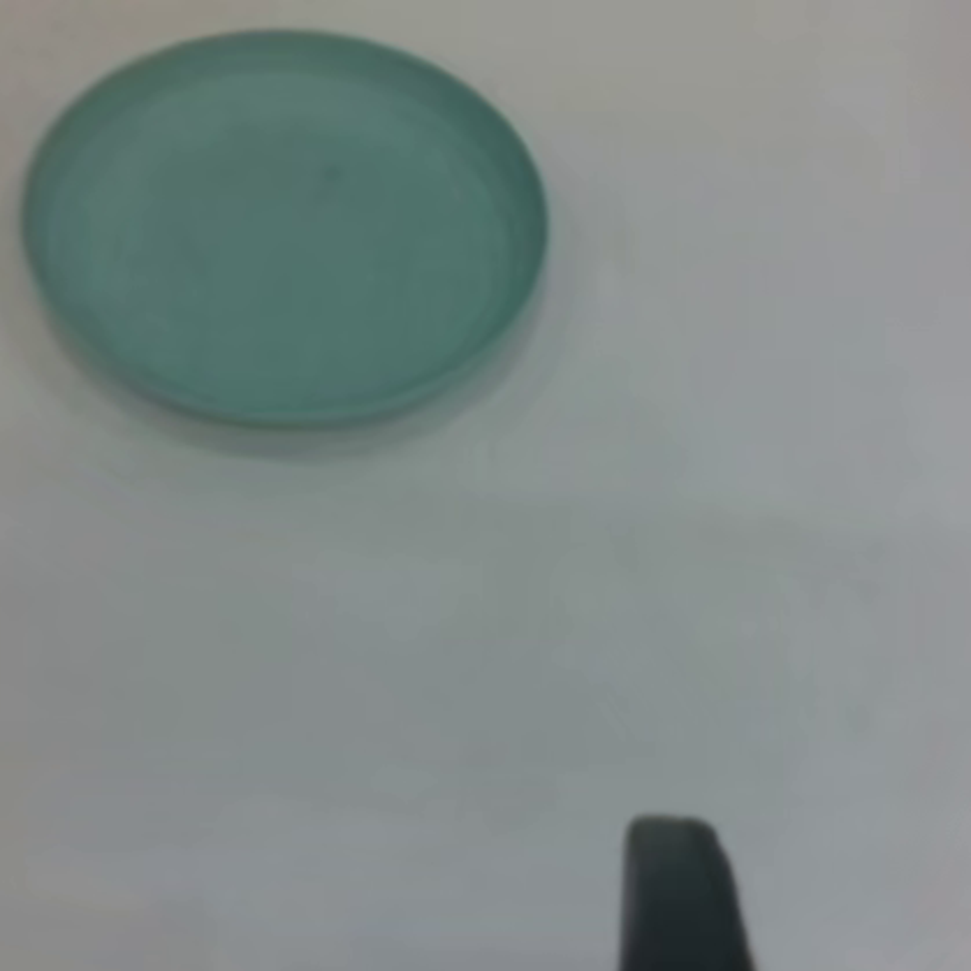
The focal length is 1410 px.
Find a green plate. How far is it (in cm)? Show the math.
Location: (283, 225)
Edge pixels: (22, 229), (545, 229)
Size in the image = 545 - 22 = 523 px
Physical size: about 20.3 cm
Distance from the camera = focal length * physical size / size in the image = 1410 * 20.3 / 523 = 54.7 cm
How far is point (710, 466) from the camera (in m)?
0.52
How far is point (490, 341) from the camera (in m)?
0.53
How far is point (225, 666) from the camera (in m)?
0.47
